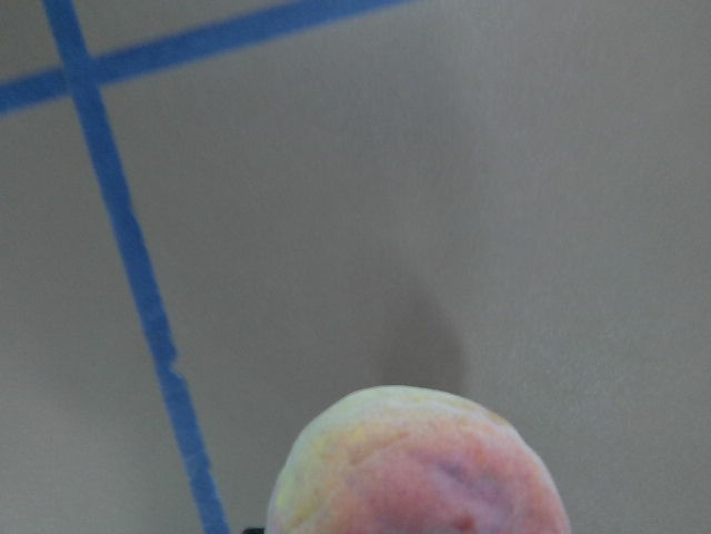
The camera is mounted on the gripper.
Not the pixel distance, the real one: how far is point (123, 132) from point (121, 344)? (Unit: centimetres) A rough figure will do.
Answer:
My estimate is 8 cm.
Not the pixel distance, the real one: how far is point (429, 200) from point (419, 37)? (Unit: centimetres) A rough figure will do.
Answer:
My estimate is 6 cm.
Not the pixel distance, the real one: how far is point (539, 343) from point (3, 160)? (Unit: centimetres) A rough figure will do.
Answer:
My estimate is 20 cm.
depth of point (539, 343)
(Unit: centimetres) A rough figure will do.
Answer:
The camera is 19 cm from point (539, 343).
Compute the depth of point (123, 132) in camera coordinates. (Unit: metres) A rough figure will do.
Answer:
Roughly 0.18 m from the viewpoint.
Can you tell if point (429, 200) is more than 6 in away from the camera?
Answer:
Yes.
